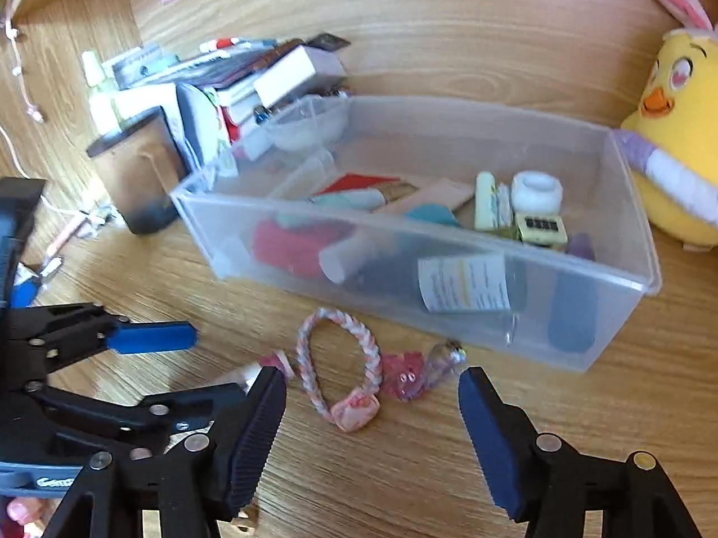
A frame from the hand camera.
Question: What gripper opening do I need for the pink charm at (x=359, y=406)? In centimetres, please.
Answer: 2.3 centimetres.

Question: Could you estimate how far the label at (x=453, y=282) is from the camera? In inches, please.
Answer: 5.8 inches.

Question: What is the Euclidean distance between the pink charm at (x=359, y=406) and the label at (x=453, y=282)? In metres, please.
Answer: 0.069 metres.

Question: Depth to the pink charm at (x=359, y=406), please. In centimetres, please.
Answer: 15.0 centimetres.

